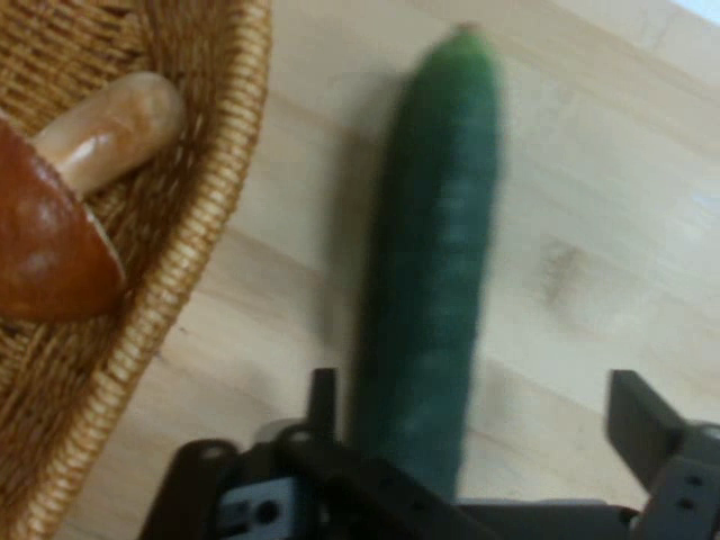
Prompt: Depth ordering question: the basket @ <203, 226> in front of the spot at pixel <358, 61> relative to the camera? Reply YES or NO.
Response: YES.

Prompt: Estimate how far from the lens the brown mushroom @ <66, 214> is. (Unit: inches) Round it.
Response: Estimated at 6 inches.

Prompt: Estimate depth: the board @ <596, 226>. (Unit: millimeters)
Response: The camera is 241 millimeters from the board @ <596, 226>.

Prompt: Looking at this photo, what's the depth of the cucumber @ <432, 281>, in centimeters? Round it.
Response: It's 22 centimeters away.

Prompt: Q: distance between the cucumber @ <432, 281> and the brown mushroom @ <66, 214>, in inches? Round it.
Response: Roughly 4 inches in a straight line.

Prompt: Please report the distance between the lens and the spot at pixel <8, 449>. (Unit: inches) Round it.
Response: It's roughly 9 inches from the lens.

